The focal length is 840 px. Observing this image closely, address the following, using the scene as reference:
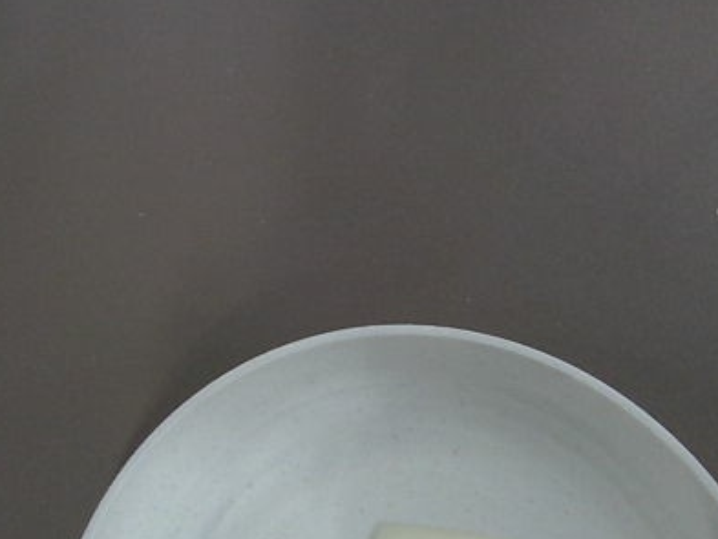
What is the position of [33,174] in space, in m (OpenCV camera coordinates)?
(-0.118, -0.034, 0.304)

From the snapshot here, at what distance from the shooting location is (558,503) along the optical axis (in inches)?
9.44

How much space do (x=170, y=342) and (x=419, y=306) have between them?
0.08 m

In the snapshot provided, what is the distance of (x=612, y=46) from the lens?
27.5 cm

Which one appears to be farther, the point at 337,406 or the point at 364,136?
the point at 364,136

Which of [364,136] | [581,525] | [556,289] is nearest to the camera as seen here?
[581,525]

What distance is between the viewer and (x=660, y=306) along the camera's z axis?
0.831ft

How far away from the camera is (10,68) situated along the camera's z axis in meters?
0.32

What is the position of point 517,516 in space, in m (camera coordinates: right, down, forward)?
(0.046, 0.071, 0.242)

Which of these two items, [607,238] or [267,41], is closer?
[607,238]

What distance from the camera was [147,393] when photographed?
276 millimetres

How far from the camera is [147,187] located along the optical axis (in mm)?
294

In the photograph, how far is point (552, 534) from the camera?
239 mm

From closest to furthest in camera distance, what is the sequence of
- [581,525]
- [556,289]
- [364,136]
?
[581,525]
[556,289]
[364,136]

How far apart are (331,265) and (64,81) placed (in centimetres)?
12.6

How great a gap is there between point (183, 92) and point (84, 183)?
48 mm

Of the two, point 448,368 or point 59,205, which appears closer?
point 448,368

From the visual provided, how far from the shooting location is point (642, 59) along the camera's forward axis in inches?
10.72

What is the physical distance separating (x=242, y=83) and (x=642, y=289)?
15.0 centimetres

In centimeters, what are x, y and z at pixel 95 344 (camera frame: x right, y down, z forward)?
(-8.9, 2.5, 28.4)

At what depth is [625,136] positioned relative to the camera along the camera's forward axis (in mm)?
267

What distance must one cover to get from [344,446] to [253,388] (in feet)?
0.11
